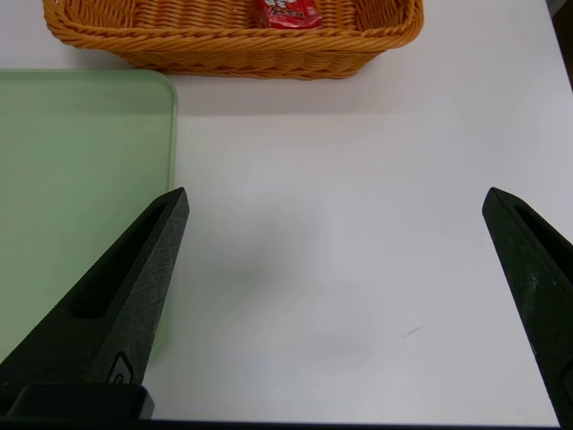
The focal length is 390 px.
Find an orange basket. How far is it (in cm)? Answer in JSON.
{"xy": [233, 48], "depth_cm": 29.6}
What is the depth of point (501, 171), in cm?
36.8
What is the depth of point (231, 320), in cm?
31.0
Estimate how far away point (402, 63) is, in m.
0.403
